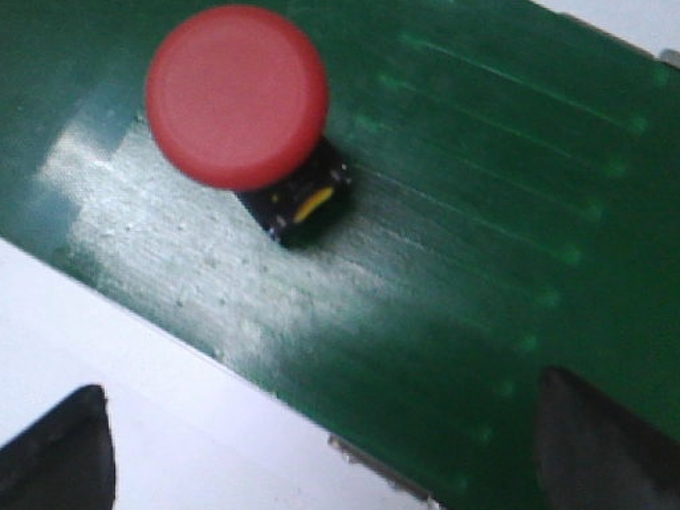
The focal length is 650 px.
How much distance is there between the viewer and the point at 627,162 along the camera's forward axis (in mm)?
203

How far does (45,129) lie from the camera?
210 millimetres

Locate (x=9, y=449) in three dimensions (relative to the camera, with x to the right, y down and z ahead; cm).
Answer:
(-4.6, 2.7, 8.9)

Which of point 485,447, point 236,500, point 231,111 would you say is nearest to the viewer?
point 231,111

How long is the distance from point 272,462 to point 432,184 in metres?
0.14

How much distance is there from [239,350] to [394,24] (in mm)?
115

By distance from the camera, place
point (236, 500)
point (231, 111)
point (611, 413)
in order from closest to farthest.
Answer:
point (611, 413)
point (231, 111)
point (236, 500)

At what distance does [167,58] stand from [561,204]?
12.4 centimetres

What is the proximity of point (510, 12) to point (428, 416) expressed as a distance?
129 mm

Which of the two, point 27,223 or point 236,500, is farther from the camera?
point 236,500

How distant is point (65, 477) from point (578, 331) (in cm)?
15.2

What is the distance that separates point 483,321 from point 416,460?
4.6 cm

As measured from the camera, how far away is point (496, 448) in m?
0.20

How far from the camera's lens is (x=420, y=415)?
0.646 ft

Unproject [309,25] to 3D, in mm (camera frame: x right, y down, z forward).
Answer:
(-10, -74, 212)

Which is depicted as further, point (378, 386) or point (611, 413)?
point (378, 386)

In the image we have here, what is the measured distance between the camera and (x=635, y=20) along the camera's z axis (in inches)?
10.91

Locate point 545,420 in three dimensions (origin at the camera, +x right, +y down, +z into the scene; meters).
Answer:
(0.035, 0.028, 0.113)

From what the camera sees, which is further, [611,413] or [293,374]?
[293,374]

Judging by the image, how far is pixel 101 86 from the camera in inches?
8.32

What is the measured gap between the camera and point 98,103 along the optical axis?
21.1 cm

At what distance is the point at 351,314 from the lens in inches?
7.90

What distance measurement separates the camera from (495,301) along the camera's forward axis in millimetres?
200
